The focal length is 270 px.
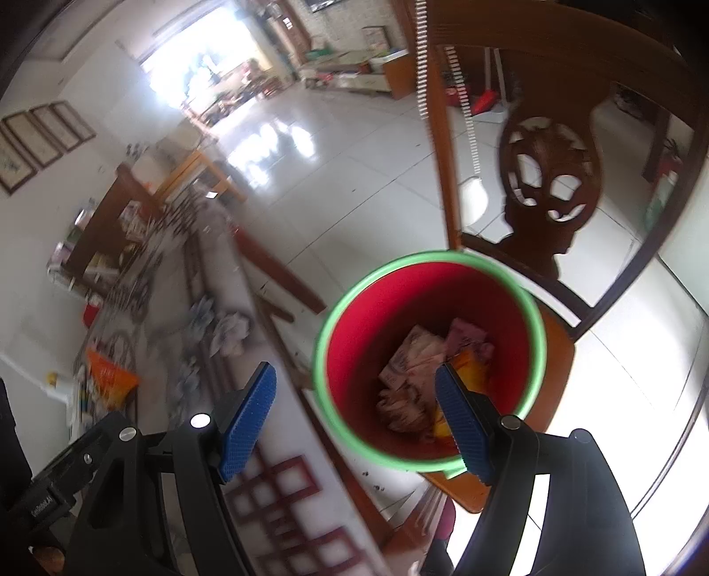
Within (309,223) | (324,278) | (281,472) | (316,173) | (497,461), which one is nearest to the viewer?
(497,461)

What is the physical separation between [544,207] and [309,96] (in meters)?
3.541

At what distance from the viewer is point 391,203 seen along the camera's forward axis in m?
1.313

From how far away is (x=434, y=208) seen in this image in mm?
1199

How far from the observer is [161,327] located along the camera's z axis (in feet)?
1.151

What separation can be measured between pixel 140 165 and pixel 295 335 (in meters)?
2.332

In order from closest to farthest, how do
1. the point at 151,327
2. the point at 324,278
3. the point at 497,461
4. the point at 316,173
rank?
the point at 497,461
the point at 151,327
the point at 324,278
the point at 316,173

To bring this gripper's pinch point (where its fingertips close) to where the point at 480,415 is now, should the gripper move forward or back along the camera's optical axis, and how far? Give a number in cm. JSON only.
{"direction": "back", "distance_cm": 5.2}

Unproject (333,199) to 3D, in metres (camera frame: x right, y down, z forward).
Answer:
(-0.124, -0.571, 1.501)

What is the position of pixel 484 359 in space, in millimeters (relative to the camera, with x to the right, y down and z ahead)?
(190, 89, 361)

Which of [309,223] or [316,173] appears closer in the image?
[309,223]

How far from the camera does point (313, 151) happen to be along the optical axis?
189.8 centimetres

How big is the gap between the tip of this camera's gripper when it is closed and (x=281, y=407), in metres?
0.136

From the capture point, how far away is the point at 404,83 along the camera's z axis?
1.764 m

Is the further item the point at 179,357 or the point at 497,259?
the point at 497,259

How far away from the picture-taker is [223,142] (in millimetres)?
3130

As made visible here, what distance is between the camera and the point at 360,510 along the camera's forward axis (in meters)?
0.184

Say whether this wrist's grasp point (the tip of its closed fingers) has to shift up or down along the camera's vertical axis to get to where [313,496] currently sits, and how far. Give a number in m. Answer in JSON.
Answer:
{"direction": "down", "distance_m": 0.123}

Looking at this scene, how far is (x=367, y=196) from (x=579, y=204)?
48.99 inches

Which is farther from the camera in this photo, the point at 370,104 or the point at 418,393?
the point at 370,104

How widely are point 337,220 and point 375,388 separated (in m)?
1.131

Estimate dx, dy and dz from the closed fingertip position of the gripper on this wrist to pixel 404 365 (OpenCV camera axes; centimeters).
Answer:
(8.0, 7.2, 30.0)

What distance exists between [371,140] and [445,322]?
169.1 cm

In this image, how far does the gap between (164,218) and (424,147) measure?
1.447 m

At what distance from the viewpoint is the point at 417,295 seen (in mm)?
379

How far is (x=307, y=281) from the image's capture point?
128.8 centimetres

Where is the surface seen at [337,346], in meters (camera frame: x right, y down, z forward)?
(-0.021, 0.057, 0.322)
